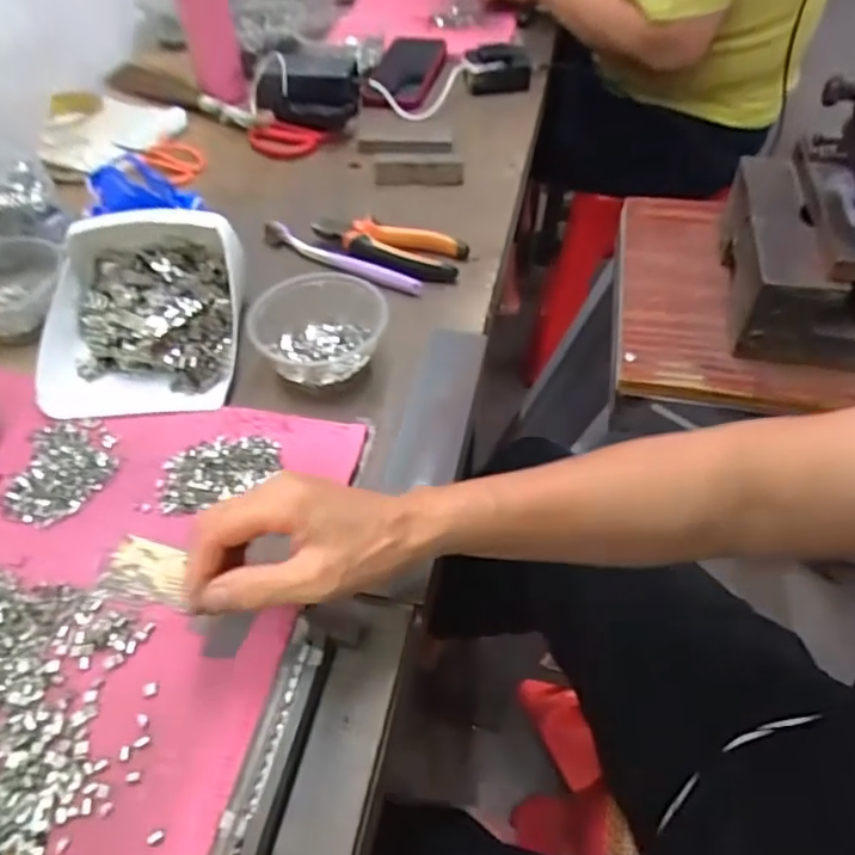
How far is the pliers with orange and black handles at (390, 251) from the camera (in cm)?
64.1
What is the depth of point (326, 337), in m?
0.51
